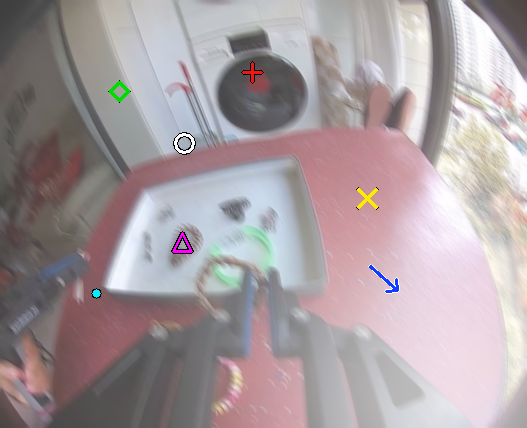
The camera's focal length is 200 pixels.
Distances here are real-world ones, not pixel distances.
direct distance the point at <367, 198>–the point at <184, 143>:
49.9 in
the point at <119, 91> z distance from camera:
24.4 in
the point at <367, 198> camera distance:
10.5 in
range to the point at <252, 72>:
33.3 in
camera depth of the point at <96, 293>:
10.2 in
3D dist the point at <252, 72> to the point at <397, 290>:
43.7 in
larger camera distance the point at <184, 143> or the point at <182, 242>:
The point at <184, 143>
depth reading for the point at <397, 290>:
7.0 in
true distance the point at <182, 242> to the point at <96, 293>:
8.0 in
